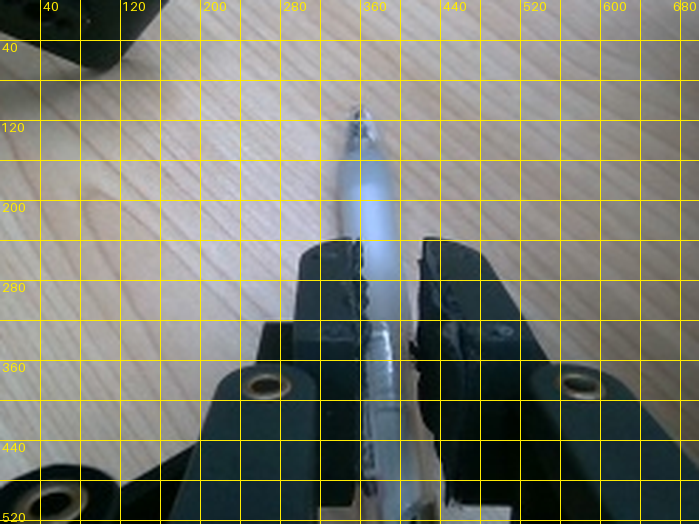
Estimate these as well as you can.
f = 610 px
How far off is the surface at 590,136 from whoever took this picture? around 148 mm
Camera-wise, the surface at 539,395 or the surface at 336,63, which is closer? the surface at 539,395
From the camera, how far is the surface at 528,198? around 138 mm
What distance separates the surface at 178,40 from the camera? around 151 mm
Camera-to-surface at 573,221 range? around 136 mm
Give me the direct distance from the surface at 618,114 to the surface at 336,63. around 71 mm
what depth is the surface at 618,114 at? around 153 mm
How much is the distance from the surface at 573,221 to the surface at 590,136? around 26 mm
